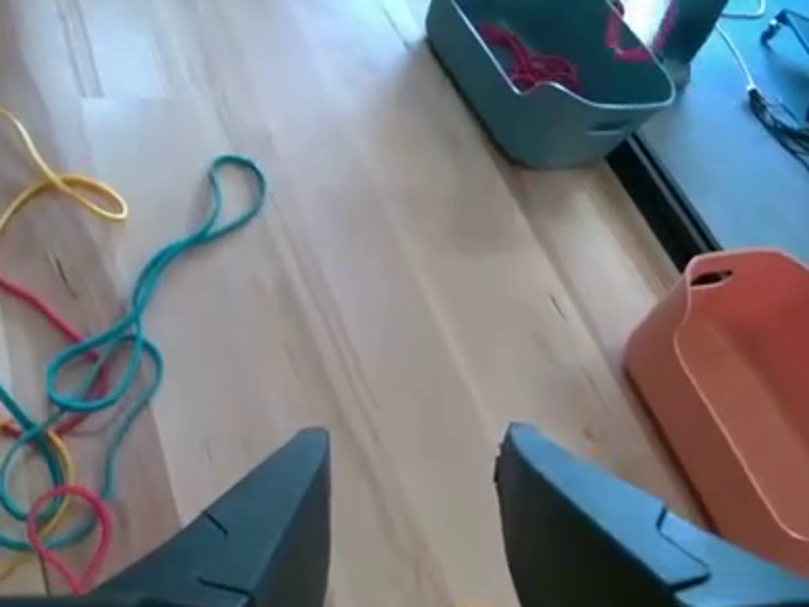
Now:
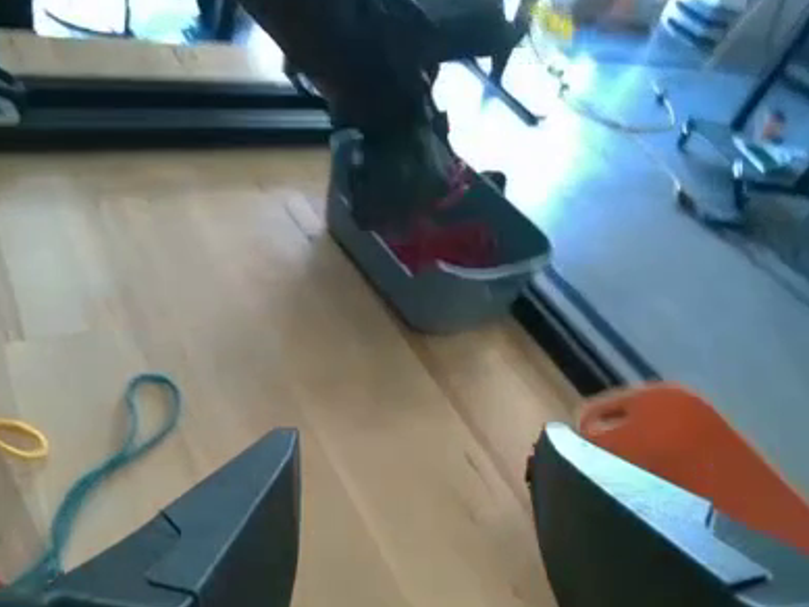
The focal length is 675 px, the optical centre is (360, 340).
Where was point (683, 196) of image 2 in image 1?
[754, 95]
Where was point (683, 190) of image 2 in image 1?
[755, 88]
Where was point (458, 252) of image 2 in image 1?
[566, 84]
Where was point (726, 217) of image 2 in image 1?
[794, 126]
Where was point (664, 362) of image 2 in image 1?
hidden
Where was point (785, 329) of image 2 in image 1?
out of view
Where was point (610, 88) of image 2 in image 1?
out of view
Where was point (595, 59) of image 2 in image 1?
out of view
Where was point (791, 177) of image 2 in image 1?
out of view
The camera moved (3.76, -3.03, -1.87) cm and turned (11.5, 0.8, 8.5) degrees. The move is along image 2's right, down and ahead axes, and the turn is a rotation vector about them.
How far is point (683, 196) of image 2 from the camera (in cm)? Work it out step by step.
In image 1: (754, 95)
Lens distortion: small
With the camera's turn undone = (754, 95) rotated by (-11.5, -0.8, -8.5) degrees = (691, 190)
Shift in x = 691 - 683 = 8 px, too small to triangulate
Depth by eye ≈ 291.7 cm
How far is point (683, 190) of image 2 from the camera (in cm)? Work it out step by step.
In image 1: (755, 88)
Lens distortion: small
With the camera's turn undone = (755, 88) rotated by (-11.5, -0.8, -8.5) degrees = (691, 184)
Shift in x = 691 - 683 = 8 px, too small to triangulate
Depth by eye ≈ 294.4 cm
